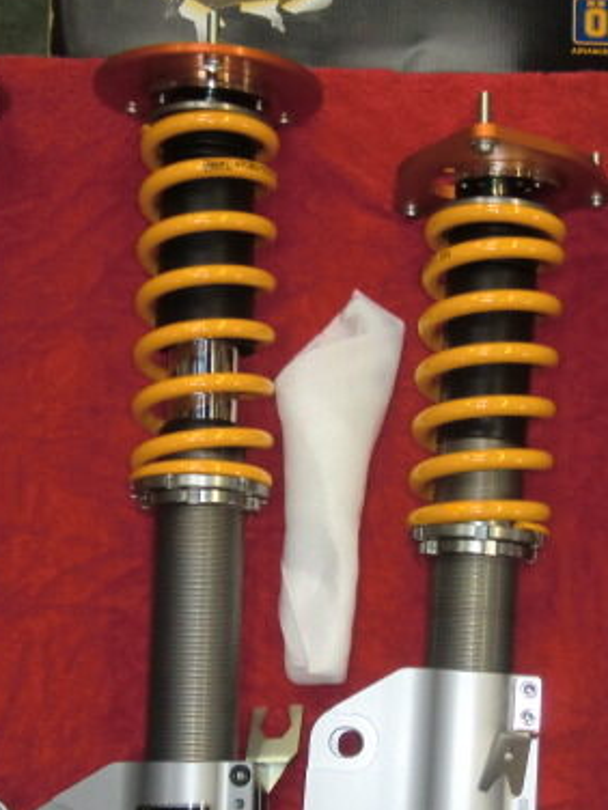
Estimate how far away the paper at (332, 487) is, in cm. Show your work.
Edge pixels: (359, 290), (293, 682)
True size ≈ 25.2 cm
Size in the image = sqrt((359 - 293)^2 + (682 - 290)^2) = 398 px
Focal length ≈ 1430 px
Depth = focal length * true size / size in the image = 1430 * 25.2 / 398 = 90.5 cm
